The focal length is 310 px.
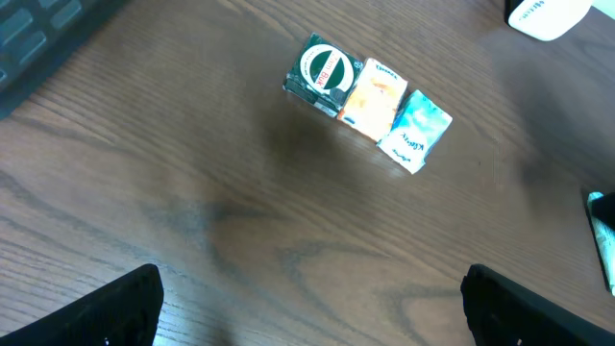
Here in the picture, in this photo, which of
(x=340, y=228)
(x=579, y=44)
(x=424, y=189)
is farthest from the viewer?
(x=579, y=44)

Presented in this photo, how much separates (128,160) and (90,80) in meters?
0.079

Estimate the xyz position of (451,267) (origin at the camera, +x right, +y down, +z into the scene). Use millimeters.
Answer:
(148, 98, 326)

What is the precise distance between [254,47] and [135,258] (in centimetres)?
22.5

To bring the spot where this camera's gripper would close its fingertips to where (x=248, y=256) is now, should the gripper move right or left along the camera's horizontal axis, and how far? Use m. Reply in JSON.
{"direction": "left", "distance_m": 0.052}

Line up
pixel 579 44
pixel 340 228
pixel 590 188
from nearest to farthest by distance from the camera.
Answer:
pixel 340 228 < pixel 590 188 < pixel 579 44

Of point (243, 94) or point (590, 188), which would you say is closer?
point (243, 94)

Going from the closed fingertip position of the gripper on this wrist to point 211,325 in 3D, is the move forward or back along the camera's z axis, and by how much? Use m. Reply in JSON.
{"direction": "forward", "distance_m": 0.153}

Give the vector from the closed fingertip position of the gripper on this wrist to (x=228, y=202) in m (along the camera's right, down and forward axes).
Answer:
(-0.071, -0.009, 0.179)

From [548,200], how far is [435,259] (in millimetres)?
191

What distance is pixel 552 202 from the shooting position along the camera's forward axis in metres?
0.392

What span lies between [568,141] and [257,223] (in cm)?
44.3

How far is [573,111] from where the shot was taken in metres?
0.448

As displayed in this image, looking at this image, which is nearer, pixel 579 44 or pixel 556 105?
pixel 556 105

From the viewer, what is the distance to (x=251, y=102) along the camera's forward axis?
11.96 inches

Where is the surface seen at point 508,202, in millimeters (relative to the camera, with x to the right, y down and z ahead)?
(238, 34, 371)

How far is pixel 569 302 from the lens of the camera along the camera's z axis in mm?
360

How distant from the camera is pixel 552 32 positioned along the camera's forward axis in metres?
0.438

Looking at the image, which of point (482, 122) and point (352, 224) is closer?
point (352, 224)

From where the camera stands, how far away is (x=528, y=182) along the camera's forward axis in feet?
1.273

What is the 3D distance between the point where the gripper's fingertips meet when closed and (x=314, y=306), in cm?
19.8

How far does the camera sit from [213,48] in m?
0.306

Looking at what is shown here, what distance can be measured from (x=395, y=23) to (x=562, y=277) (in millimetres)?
366

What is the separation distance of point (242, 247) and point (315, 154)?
0.369 feet

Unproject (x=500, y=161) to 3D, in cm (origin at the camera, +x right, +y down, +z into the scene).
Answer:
(23.5, -1.5, 38.2)

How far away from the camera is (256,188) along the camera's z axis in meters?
0.285

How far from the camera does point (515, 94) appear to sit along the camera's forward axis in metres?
0.419
